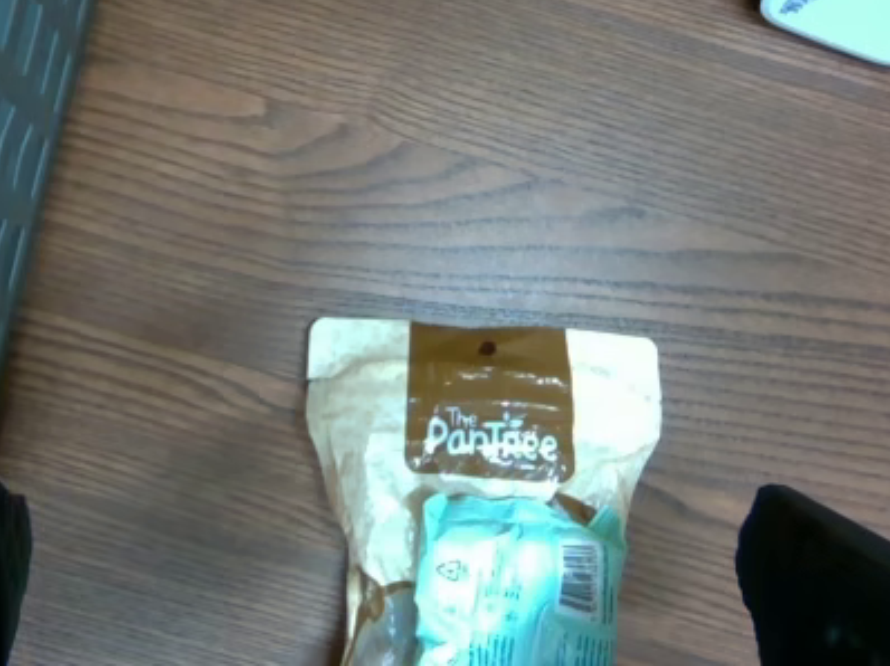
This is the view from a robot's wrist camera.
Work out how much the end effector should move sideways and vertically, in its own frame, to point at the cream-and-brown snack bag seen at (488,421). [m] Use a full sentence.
To line the gripper up with the cream-and-brown snack bag seen at (488,421) in its own frame, it should move 0.049 meters to the right and 0.115 meters down.
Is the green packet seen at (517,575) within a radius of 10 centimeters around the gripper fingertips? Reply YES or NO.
NO
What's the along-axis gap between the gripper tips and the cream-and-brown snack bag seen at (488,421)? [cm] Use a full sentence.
For the fingertips to be even with the cream-and-brown snack bag seen at (488,421), the arm must advance 16.8 centimeters.
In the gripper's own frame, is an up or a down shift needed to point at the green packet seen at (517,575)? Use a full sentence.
For pointing at the green packet seen at (517,575), the required vertical shift in gripper coordinates is down.
